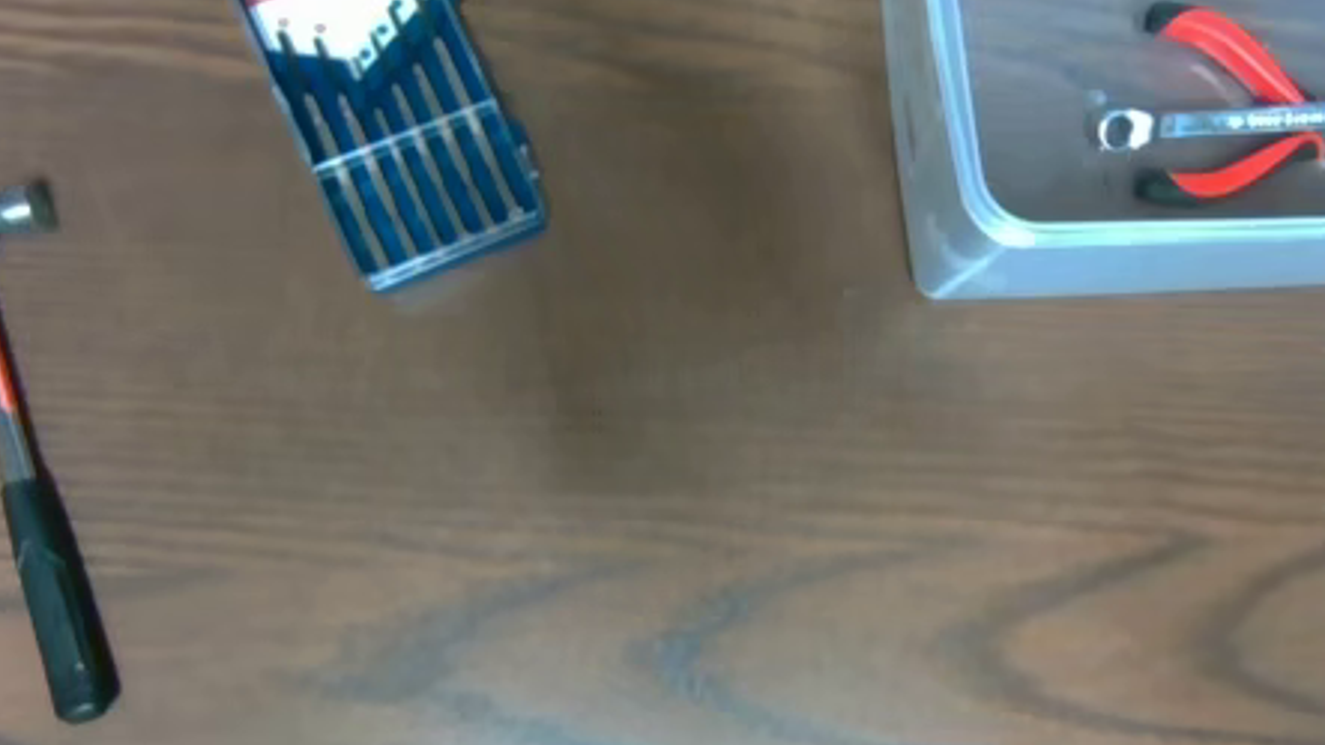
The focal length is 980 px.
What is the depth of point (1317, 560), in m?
0.380
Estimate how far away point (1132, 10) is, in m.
0.395
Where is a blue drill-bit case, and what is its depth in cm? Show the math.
Location: (411, 139)
Endpoints: (298, 133), (475, 52)
Size in the image = √((475 − 298)² + (133 − 52)²) = 195 px
Real size ≈ 7.0 cm
Depth = focal length × real size / size in the image = 980 × 7.0 / 195 = 35.2 cm
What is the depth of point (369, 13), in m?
0.355
